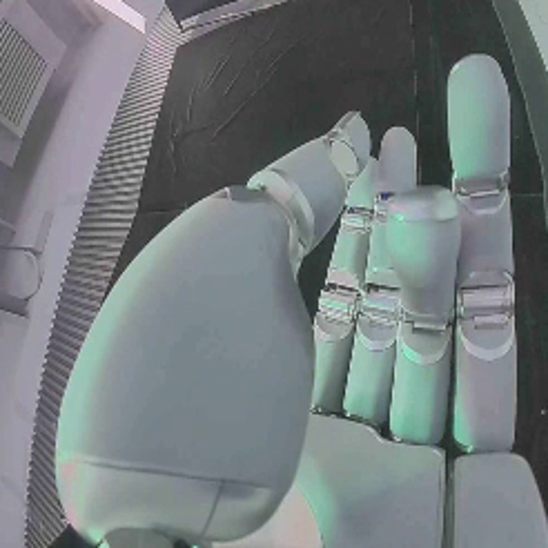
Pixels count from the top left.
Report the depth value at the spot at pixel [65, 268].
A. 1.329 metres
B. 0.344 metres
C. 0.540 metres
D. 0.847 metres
A. 1.329 metres
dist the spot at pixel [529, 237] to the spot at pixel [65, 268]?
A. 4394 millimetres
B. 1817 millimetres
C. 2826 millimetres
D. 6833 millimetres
B. 1817 millimetres
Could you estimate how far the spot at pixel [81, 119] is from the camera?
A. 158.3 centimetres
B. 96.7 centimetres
A. 158.3 centimetres
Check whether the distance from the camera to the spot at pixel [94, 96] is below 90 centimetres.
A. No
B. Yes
A. No
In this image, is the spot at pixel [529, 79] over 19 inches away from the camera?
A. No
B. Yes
A. No
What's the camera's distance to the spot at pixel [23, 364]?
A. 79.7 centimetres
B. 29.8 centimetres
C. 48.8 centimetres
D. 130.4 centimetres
D. 130.4 centimetres
